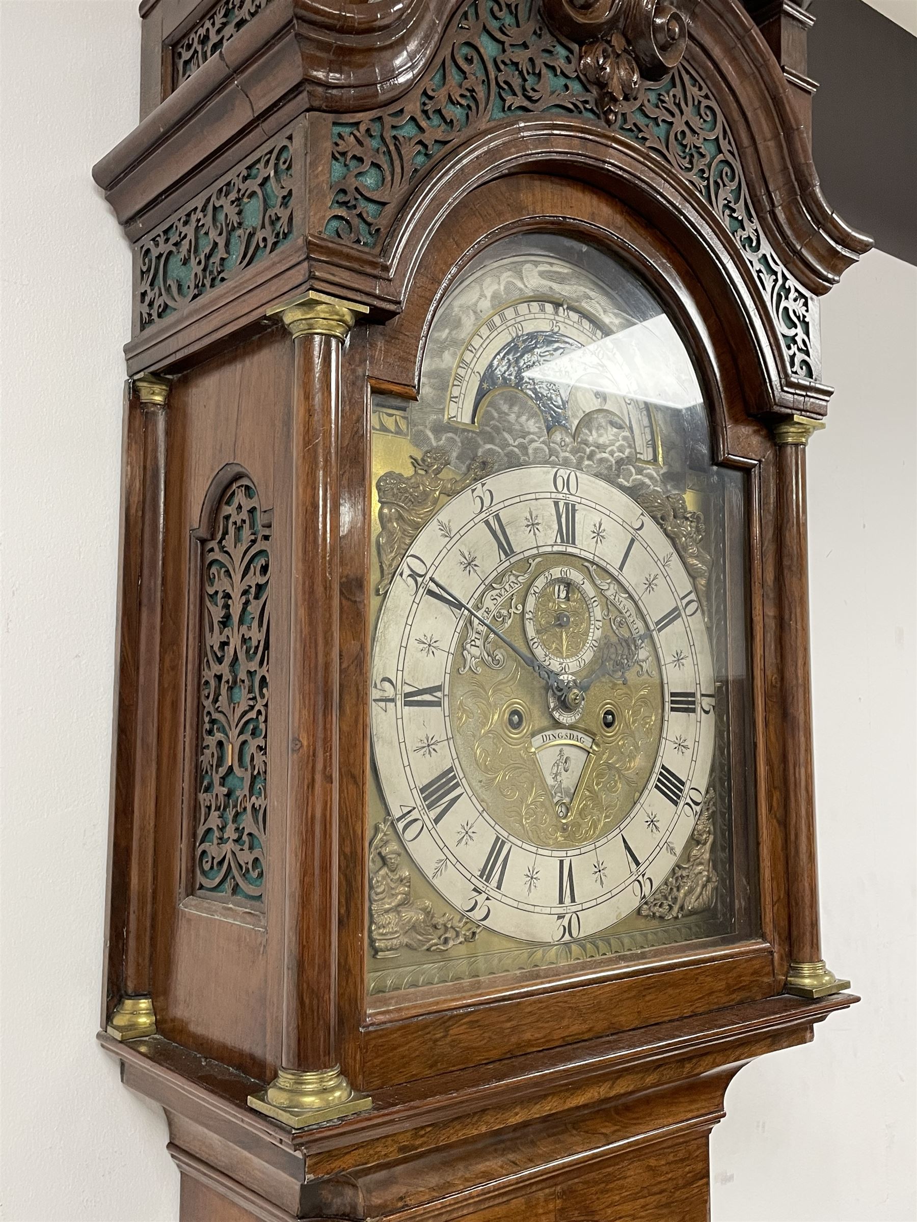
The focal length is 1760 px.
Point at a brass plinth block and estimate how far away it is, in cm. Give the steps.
Location: (309, 1098)
Endpoints: (248, 1100), (368, 1096)
Span in pixels = sqrt((368 - 248)^2 + (1100 - 1096)^2) = 120 px
Actual span ≈ 6.2 cm
Depth = focal length * actual span / span in pixels = 1760 * 6.2 / 120 = 90.9 cm
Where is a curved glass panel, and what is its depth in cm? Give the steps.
Location: (550, 638)
Endpoints: (544, 974), (557, 241)
Span in pixels = sqrt((557 - 544)^2 + (974 - 241)^2) = 733 px
Actual span ≈ 44.0 cm
Depth = focal length * actual span / span in pixels = 1760 * 44.0 / 733 = 105.6 cm
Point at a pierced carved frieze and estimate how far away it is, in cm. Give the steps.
Location: (235, 699)
Endpoints: (231, 901), (242, 475)
Span in pixels = sqrt((242 - 231)^2 + (901 - 475)^2) = 426 px
Actual span ≈ 24.6 cm
Depth = focal length * actual span / span in pixels = 1760 * 24.6 / 426 = 101.6 cm
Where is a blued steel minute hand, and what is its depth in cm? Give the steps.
Location: (539, 670)
Endpoints: (431, 577), (578, 701)
Span in pixels = sqrt((578 - 431)^2 + (701 - 577)^2) = 192 px
Actual span ≈ 11.6 cm
Depth = focal length * actual span / span in pixels = 1760 * 11.6 / 192 = 106.3 cm
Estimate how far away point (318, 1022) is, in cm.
91.8
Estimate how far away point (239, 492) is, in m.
1.032
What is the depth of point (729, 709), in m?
1.151
